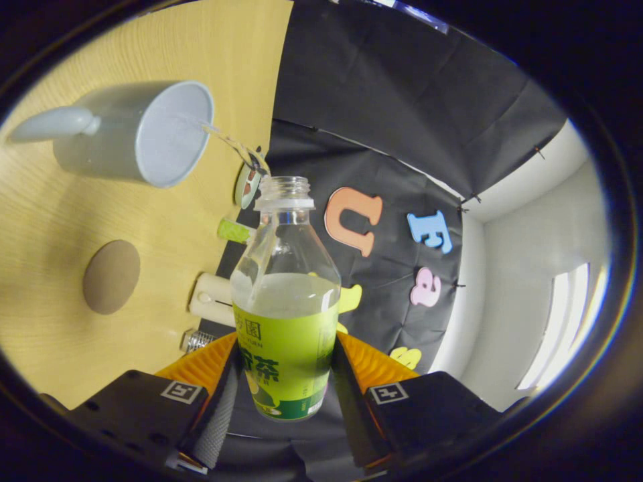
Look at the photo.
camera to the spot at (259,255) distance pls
10.7 centimetres

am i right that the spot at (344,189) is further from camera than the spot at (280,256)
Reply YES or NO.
YES

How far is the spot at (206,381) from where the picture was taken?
7.0 centimetres

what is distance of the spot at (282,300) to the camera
9.7 centimetres

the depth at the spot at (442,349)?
114.2 centimetres

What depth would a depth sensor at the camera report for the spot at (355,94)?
74.2 centimetres

